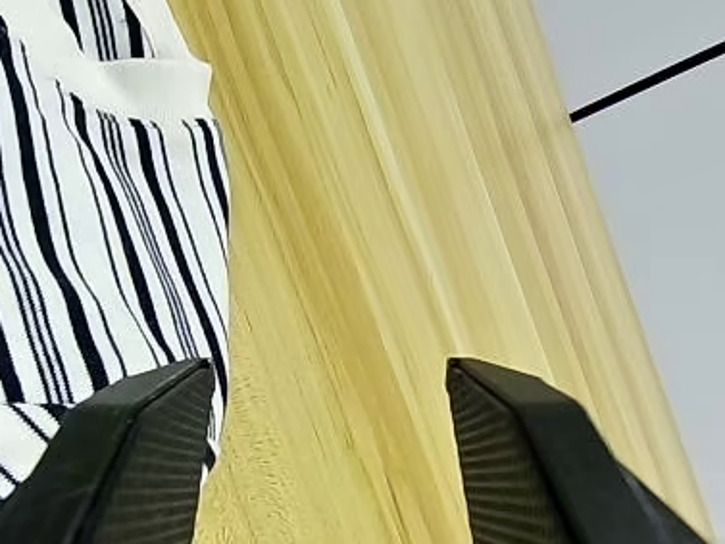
### Checking: how far is the spot at column 145, row 345 from my camera right now, in centimetres? A rough figure will do.
15

### From the camera, how far is the spot at column 256, row 243, in centimetres? A rough figure will do.
21

### Give me the direct distance from the spot at column 179, row 443 to the spot at column 516, row 460. Answer in centimetres. A rough figure will do.
5

### Let me know the depth of the spot at column 402, row 193. Answer in centimetres. A rough figure will do.
32

### Distance from camera: which is greater, the spot at column 537, row 177 or the spot at column 179, row 443?
spot at column 537, row 177

### What is the distance between the camera and the spot at column 516, row 460, in centimetres? A rough figure will do.
7

### If I'm looking through this camera, how far away is the spot at column 337, row 356, in centimetres? A rough figure will do.
23

